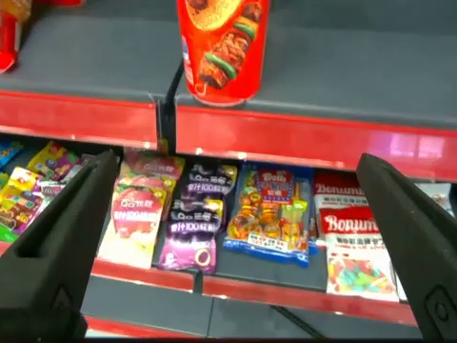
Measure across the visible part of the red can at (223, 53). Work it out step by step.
Real size: about 5.9 cm
Edge pixels: (185, 53), (263, 53)
Size in pixels = 263 - 185 = 78 px
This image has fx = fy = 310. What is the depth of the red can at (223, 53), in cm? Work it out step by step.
Distance from the camera = focal length * real size / size in pixels = 310 * 5.9 / 78 = 23.4 cm
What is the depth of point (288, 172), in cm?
67.5
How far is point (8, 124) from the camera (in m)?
0.31
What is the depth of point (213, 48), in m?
0.22
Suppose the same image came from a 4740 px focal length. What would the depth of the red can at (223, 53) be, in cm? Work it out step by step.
Distance from the camera = focal length * real size / size in pixels = 4740 * 5.9 / 78 = 358.5 cm
